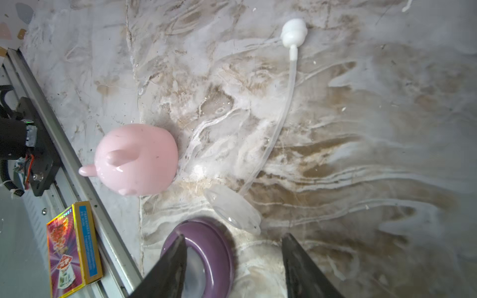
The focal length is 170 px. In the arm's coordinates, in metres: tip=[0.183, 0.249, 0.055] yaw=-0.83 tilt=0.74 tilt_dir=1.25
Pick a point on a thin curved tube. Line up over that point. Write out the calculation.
Thin curved tube: at (292, 77)
Where the gripper would land: (249, 231)
Offset right in the picture ≈ 0.033 m
Offset up in the picture ≈ 0.108 m
Picture right, in the arm's axes = (cos(yaw), sin(yaw)) = (cos(-0.83), sin(-0.83)) = (0.675, -0.738)
Picture up, in the arm's axes = (-sin(yaw), cos(yaw)) = (0.738, 0.675)
Move = offset right · picture right + offset up · picture up = 0.033 · (0.675, -0.738) + 0.108 · (0.738, 0.675) = (0.102, 0.049) m
New position = tip + move = (0.183, 0.249) + (0.102, 0.049) = (0.285, 0.298) m
Length of the move = √(0.102² + 0.049²) = 0.113 m
Lined up to begin with (within 0.02 m)? 0.113 ≥ 0.02, so no
